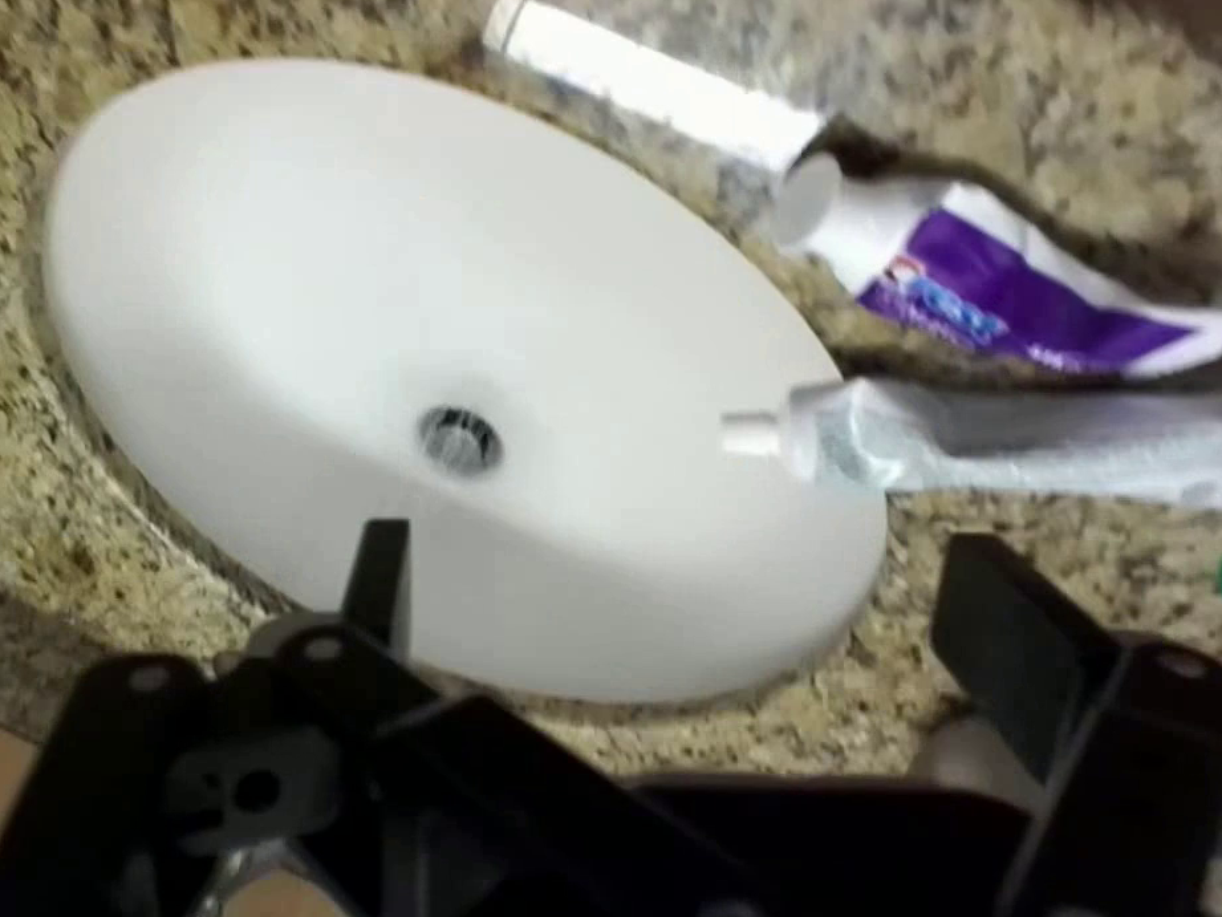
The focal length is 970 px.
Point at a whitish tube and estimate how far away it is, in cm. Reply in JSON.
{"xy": [1047, 445], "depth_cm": 32.0}
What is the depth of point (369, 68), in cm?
34.5
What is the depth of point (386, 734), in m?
0.094
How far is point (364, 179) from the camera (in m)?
0.381
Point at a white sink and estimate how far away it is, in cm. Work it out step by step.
Position in the image: (291, 231)
Edge pixels: (51, 182), (874, 585)
Size in pixels = sqrt((874 - 51)^2 + (585 - 182)^2) = 916 px
True size ≈ 40.2 cm
Distance = focal length * true size / size in pixels = 970 * 40.2 / 916 = 42.6 cm
